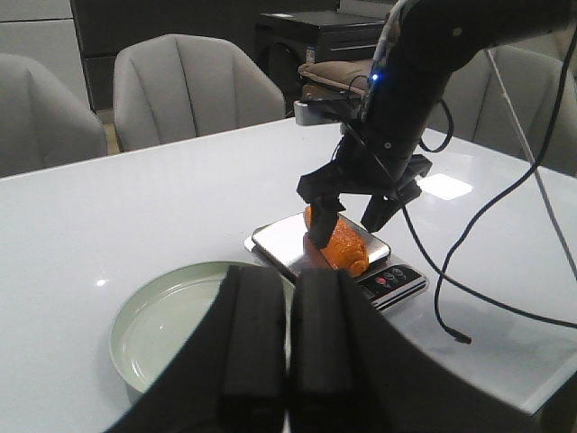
- farther from camera (the spot at x=241, y=295 vs the spot at x=438, y=228): spot at x=438, y=228
- the spot at x=241, y=295–the spot at x=95, y=382 distance (mm): 387
- the spot at x=438, y=228–the spot at x=306, y=363 distance (mm): 620
- the spot at x=306, y=363 camera depth (mm): 82
- more distant: the spot at x=123, y=295 or the spot at x=526, y=105: spot at x=526, y=105
- the spot at x=68, y=159 distance to camera (mm): 1029
